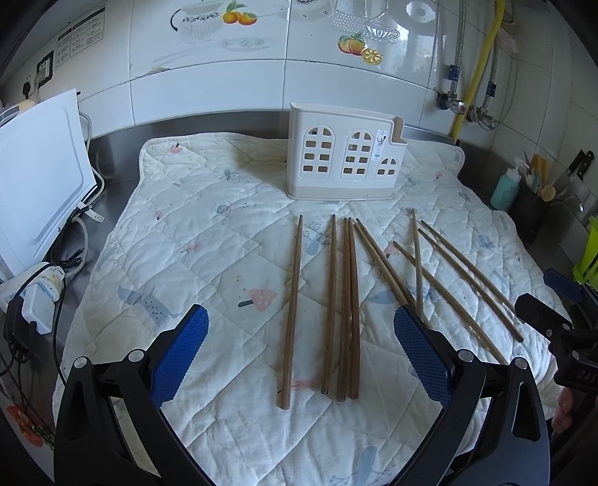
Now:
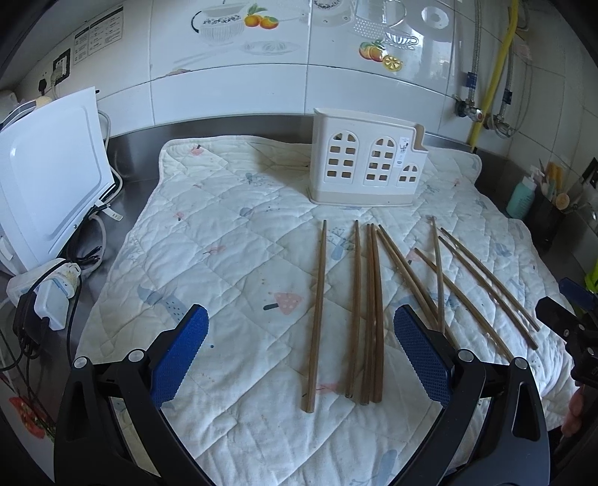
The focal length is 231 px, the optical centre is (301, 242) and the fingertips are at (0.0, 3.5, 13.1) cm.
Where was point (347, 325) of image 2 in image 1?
[321, 321]
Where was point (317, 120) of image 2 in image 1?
[292, 115]
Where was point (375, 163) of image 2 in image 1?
[352, 157]
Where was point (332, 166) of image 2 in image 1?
[308, 160]
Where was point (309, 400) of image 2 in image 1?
[284, 396]
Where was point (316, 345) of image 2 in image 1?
[291, 341]
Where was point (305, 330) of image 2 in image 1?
[279, 326]
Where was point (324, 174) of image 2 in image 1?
[301, 169]
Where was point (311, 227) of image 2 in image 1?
[287, 222]
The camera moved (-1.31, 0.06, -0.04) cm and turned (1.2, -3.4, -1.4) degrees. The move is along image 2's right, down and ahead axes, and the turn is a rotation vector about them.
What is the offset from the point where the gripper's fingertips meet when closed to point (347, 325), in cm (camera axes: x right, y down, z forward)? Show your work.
In image 1: (321, 321)
Lens distortion: too large to triangulate
Depth by eye ≈ 20.4 cm
Right of the camera ≈ 4.3 cm
Down from the camera ≈ 7.9 cm
Offset = (right, down, depth) - fingertips = (4.3, 7.9, 20.4) - (0.0, 3.5, 13.1) = (4.3, 4.4, 7.3) cm
Would closing now pinch that exact spot? no
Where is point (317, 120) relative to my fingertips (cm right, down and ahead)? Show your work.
In image 1: (292, 115)
Lens distortion: too large to triangulate
Depth by eye ≈ 29.1 cm
Right of the camera ≈ 2.2 cm
Down from the camera ≈ -17.0 cm
Offset = (right, down, depth) - fingertips = (2.2, -17.0, 29.1) - (0.0, 3.5, 13.1) = (2.2, -20.5, 16.0) cm
Would closing now pinch that exact spot? no
